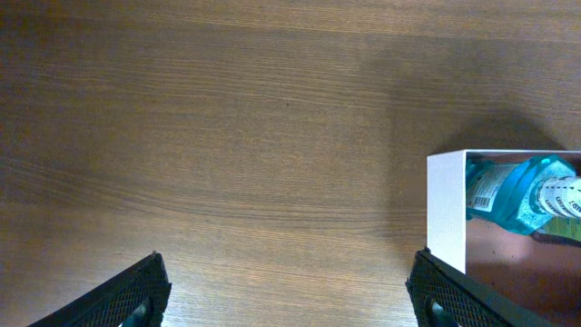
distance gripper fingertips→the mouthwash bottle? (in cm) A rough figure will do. 26
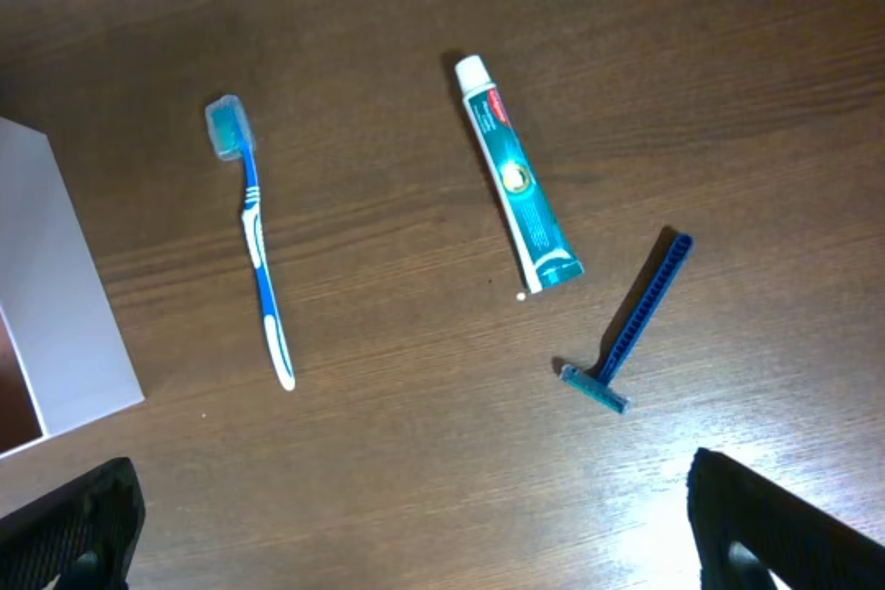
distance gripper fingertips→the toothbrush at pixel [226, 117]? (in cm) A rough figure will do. 30
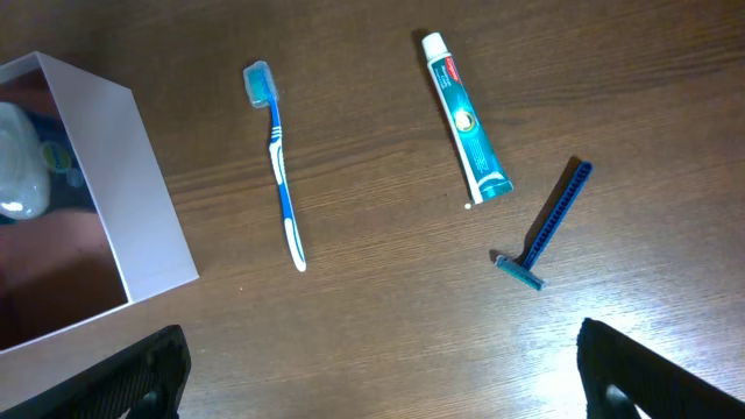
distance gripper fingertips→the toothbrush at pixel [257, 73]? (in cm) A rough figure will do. 30
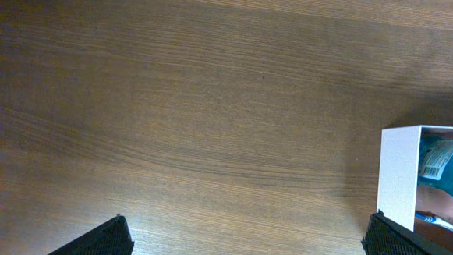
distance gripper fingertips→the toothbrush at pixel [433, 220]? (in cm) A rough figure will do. 40
